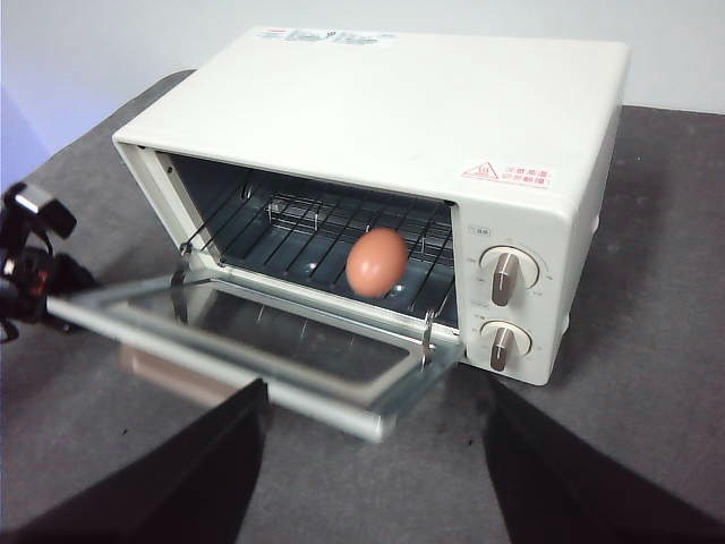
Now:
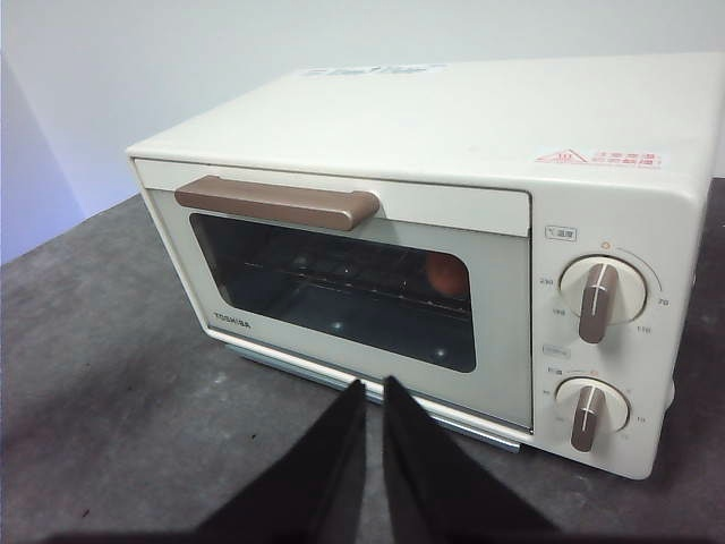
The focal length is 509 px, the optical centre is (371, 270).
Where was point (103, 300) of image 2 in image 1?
[92, 244]
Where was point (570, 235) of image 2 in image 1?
[485, 232]
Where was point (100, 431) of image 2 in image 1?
[121, 366]
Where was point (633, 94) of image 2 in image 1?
[546, 94]
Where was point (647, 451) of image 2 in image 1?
[544, 367]
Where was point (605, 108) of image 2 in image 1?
[521, 111]
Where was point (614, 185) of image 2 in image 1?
[514, 203]
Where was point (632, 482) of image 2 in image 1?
[536, 386]
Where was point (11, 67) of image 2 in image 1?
out of view
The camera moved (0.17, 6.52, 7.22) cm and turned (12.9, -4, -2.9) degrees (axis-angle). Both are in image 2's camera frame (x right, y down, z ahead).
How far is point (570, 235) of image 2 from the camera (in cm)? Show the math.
In image 1: (485, 232)
Lens distortion: small
Without the rotation = (485, 232) rotated by (-12.9, 4, 2.9) degrees = (523, 355)
Shift in y = 355 − 235 = 120 px
Pixels from centre = 355 − 270 = 85 px
Depth = (focal length × move down − pixels from centre × move ahead) ÷ shift = (509 × 6.52 − 85 × 7.22) ÷ 120 = (3318.68 − 613.7) ÷ 120 = 2704.98 ÷ 120 = 22.5 cm
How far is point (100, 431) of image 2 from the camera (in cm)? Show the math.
In image 1: (121, 366)
Lens distortion: small
Without the rotation = (121, 366) rotated by (-12.9, 4, 2.9) degrees = (141, 474)
Shift in y = 474 − 431 = 43 px
Pixels from centre = 474 − 270 = 204 px
Depth = (focal length × move down − pixels from centre × move ahead) ÷ shift = (509 × 6.52 − 204 × 7.22) ÷ 43 = (3318.68 − 1472.88) ÷ 43 = 1845.8 ÷ 43 = 42.9 cm
